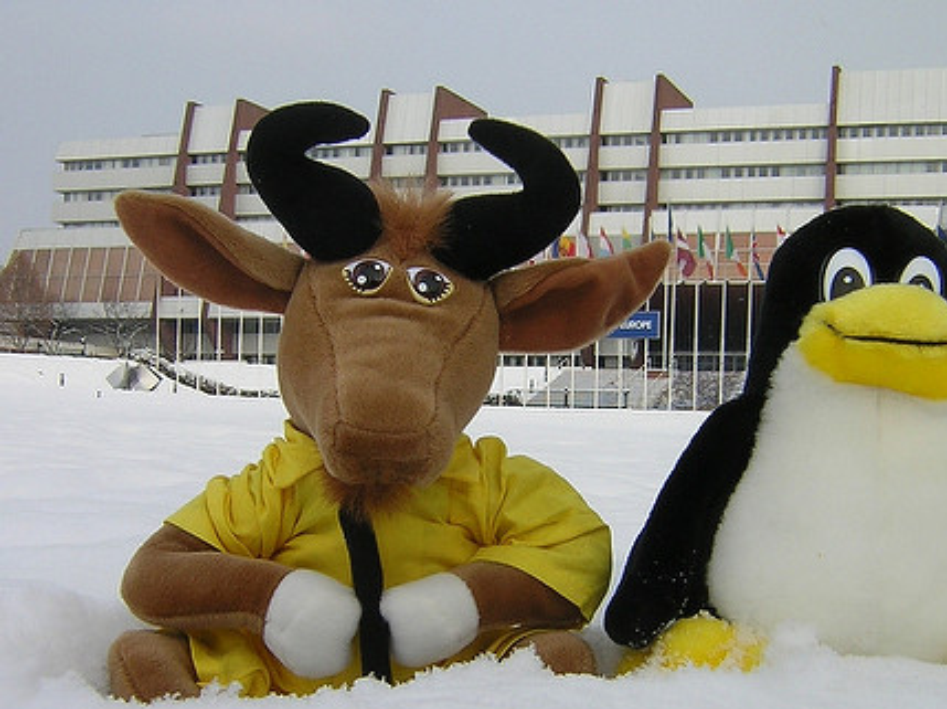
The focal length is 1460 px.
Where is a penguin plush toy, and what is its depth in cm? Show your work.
Location: (862, 484)
Edges: (822, 215), (888, 652)
Apparent span = sqrt((888 - 822)**2 + (652 - 215)**2) = 442 px
True span ~ 25.8 cm
Distance from the camera = focal length * true span / apparent span = 1460 * 25.8 / 442 = 85.2 cm
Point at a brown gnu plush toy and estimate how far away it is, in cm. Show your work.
Location: (376, 427)
Edges: (305, 692), (473, 122)
Apparent span = sqrt((473 - 305)**2 + (692 - 122)**2) = 594 px
True span ~ 35.3 cm
Distance from the camera = focal length * true span / apparent span = 1460 * 35.3 / 594 = 86.8 cm
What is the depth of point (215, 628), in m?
0.831
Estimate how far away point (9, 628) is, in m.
0.807
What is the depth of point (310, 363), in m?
0.858
